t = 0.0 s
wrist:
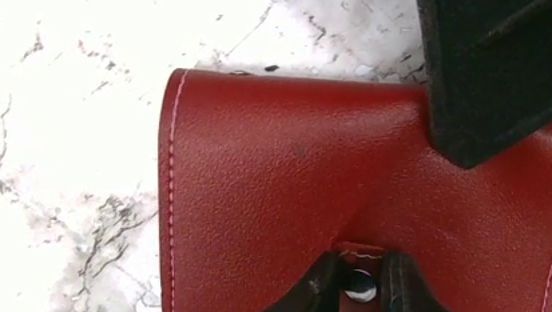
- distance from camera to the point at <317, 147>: 14cm.
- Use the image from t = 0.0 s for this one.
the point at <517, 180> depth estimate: 14cm.
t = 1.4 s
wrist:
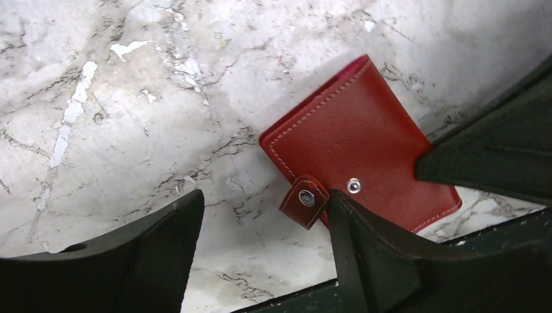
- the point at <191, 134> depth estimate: 16cm.
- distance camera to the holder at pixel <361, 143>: 15cm.
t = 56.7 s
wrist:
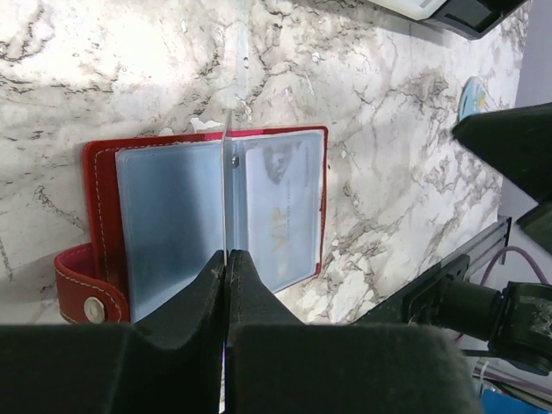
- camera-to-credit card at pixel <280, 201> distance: 22cm.
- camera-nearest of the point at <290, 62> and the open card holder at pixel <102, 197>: The open card holder at pixel <102, 197>.
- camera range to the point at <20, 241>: 13cm.
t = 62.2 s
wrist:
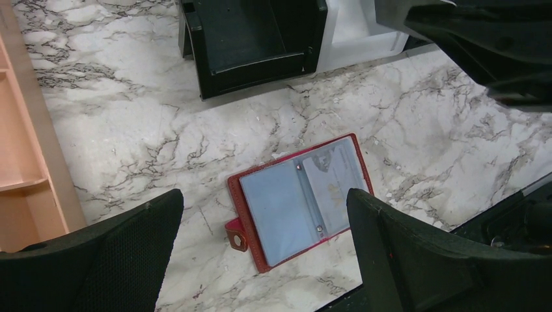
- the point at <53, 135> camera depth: 23cm.
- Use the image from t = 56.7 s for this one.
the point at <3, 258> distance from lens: 13cm.
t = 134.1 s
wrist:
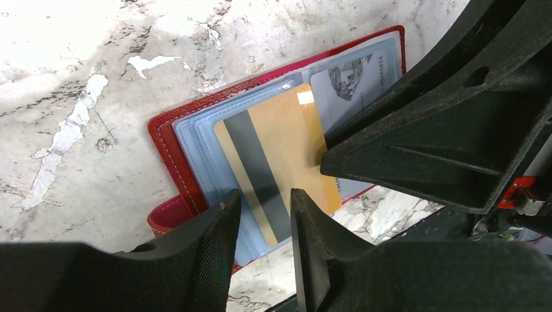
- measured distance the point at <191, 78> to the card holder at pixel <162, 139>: 3cm.
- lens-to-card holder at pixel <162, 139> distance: 13cm.
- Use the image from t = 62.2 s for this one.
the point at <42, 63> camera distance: 23cm.
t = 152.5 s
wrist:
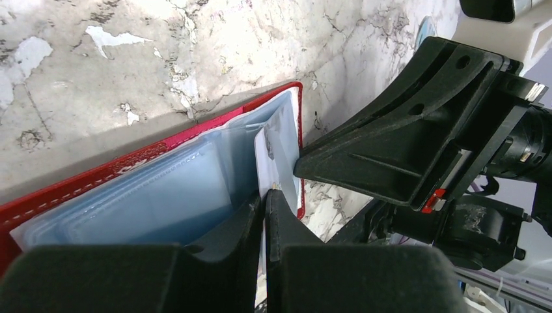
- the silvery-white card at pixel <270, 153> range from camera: 15cm.
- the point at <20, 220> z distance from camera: 8cm.
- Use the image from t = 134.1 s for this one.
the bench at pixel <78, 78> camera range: 11cm.
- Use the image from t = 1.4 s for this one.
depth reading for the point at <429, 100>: 17cm.
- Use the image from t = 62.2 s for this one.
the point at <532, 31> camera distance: 15cm.
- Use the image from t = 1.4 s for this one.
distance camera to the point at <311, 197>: 15cm.
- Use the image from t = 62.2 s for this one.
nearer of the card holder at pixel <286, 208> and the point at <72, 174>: The point at <72, 174>.
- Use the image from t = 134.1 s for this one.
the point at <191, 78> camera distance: 13cm.
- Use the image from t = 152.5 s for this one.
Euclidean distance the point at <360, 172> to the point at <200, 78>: 12cm.
